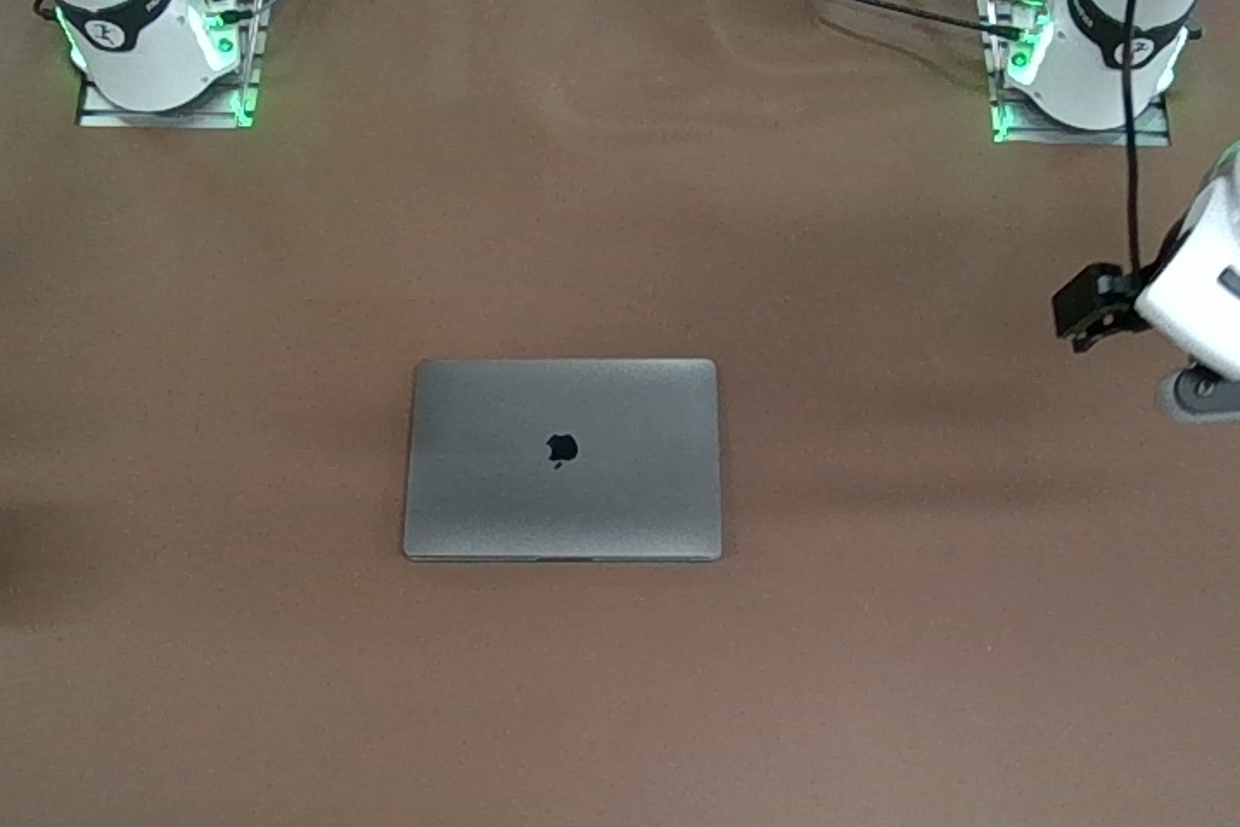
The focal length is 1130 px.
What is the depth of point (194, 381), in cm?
115.4
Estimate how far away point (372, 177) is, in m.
1.23
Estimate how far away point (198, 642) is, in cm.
106.6
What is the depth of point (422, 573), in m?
1.09
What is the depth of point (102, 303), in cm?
118.2
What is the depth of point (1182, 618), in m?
1.07
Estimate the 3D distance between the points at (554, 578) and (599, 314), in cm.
28.9
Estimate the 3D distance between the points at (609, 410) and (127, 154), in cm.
61.6
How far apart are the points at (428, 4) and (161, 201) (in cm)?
37.9
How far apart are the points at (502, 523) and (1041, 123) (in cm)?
75.5
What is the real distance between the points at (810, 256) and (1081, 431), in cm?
32.9
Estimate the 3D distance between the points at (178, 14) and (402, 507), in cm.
58.2
